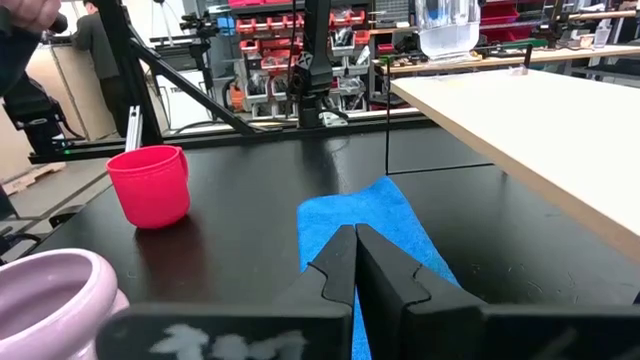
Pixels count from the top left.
In a top-to-bottom list of what's in the photo, would the red mug located at (147,170) be placed ahead of the lilac mug located at (61,295)? Yes.
If they were exactly equal in size, which would fill more of the frame: the red mug located at (147,170) or the lilac mug located at (61,295)? The lilac mug.
